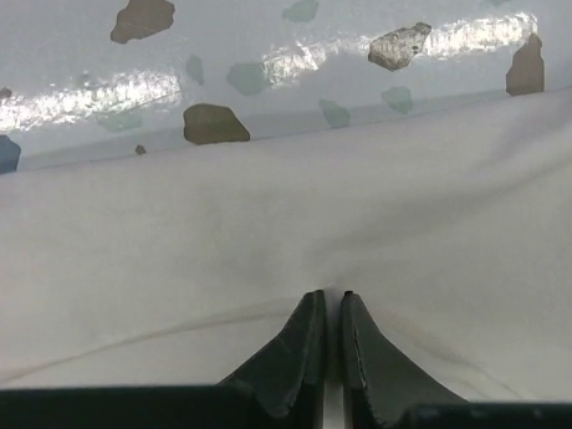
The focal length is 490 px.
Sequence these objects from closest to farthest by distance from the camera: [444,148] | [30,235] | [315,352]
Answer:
[315,352] < [444,148] < [30,235]

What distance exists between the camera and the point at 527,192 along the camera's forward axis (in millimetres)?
149

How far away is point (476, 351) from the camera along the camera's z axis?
0.551 feet

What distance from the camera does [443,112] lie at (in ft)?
0.483

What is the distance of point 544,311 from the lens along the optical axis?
0.522 ft

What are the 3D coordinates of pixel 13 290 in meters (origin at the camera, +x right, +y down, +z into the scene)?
(-0.092, 0.026, 0.174)

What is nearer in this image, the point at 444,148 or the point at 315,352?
the point at 315,352

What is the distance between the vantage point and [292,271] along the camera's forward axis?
6.44 inches

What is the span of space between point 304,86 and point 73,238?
90 mm

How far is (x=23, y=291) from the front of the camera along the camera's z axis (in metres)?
0.174

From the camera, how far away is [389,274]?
163 millimetres

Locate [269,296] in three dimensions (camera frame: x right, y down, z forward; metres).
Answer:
(-0.005, 0.028, 0.166)

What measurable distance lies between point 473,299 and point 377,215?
4.6 centimetres

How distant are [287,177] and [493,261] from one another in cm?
7.4

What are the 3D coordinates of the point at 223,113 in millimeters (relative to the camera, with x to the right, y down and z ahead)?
(-19, -31, 158)

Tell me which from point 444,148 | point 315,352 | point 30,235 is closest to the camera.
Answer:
point 315,352

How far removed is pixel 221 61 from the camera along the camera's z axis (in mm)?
154

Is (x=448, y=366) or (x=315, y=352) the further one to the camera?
(x=448, y=366)

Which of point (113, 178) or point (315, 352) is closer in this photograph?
point (315, 352)

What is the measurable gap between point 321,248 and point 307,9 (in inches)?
2.87

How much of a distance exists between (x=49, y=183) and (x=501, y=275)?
152mm

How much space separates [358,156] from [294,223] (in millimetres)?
30

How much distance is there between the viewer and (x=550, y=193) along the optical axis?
0.485 feet
